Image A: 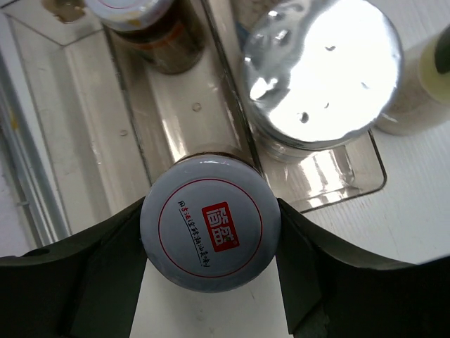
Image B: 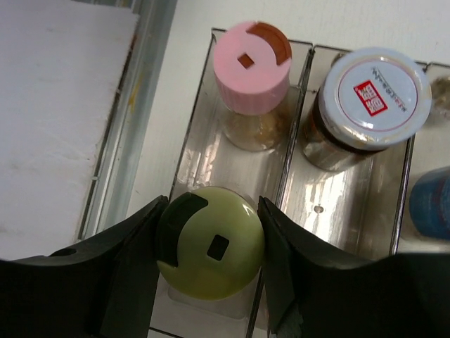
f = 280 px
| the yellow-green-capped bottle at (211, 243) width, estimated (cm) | 4.5 |
